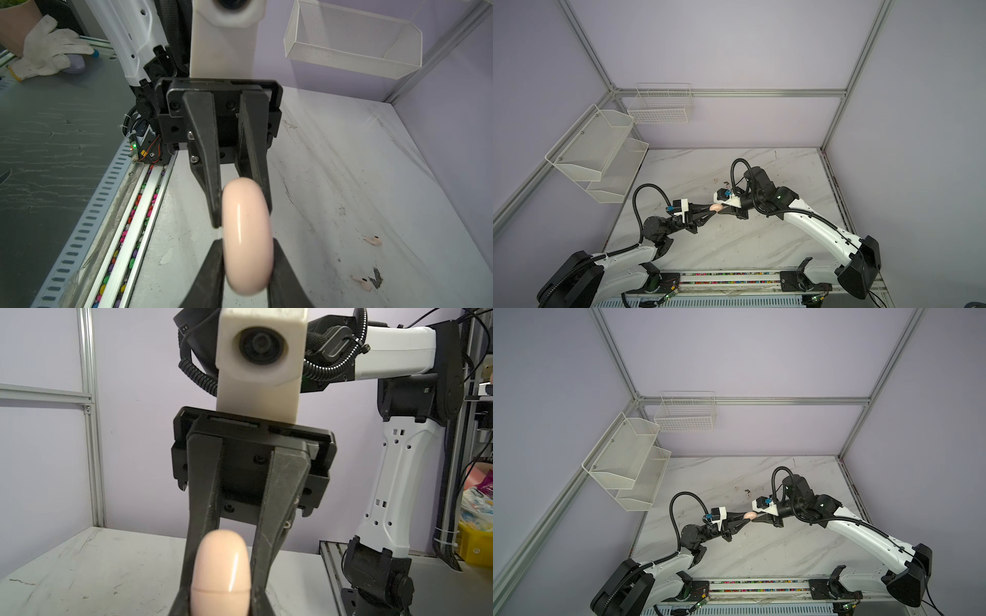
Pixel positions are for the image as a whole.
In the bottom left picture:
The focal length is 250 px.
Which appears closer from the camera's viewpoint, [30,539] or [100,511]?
[30,539]

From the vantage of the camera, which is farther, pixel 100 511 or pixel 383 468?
pixel 100 511

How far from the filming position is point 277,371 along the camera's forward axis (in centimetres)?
11.5

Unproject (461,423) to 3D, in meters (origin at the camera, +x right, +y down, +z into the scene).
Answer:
(0.503, -0.086, 0.650)

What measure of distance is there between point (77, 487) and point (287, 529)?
2.675 feet

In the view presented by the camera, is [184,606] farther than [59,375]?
No

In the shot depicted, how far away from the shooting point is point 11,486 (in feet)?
1.819

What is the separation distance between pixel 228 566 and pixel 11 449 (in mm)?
716

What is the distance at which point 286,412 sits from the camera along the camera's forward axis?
15.8 cm

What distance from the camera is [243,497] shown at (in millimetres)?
178

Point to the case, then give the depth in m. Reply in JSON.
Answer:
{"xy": [222, 548], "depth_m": 0.091}

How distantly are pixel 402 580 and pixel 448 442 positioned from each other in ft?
1.488

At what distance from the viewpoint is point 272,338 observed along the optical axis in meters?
0.102

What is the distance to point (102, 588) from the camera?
51.2 cm

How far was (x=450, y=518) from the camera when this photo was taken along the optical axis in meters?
0.686

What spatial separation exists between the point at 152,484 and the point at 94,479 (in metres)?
0.203

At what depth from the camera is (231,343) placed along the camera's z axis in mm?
106

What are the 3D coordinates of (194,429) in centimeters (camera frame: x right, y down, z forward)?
(-3.2, -1.8, 15.2)
